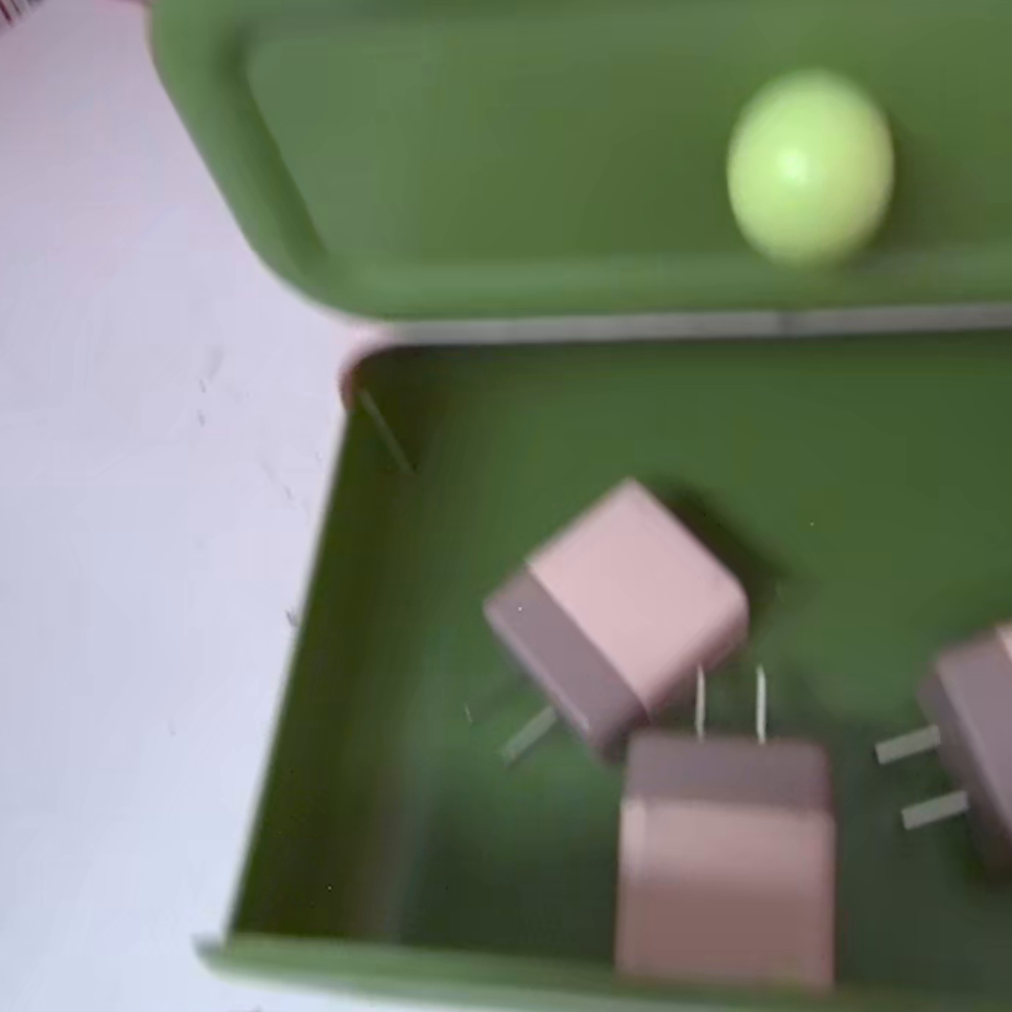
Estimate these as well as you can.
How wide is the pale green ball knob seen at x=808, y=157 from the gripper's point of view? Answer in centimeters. 2.3 centimeters
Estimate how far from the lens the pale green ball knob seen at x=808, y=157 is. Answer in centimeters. 13.5 centimeters
